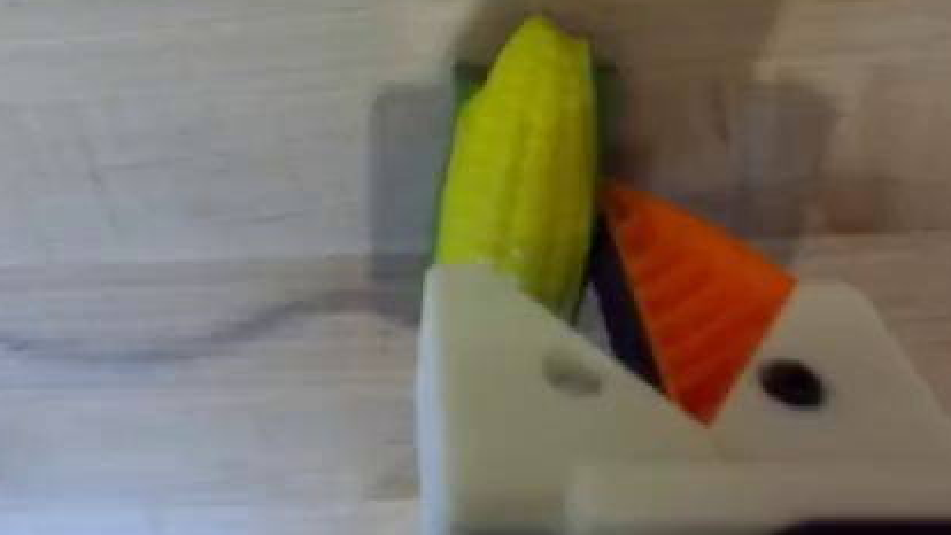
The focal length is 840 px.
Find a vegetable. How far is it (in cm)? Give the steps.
Position in the image: (522, 164)
Opposite edges: (450, 151), (595, 174)
Size in pixels = sqrt((595 - 450)^2 + (174 - 151)^2) = 147 px
Real size ≈ 3.1 cm
Distance from the camera = focal length * real size / size in pixels = 840 * 3.1 / 147 = 17.7 cm
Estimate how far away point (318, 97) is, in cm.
19.1
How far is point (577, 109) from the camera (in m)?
0.165
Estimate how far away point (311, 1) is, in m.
0.180
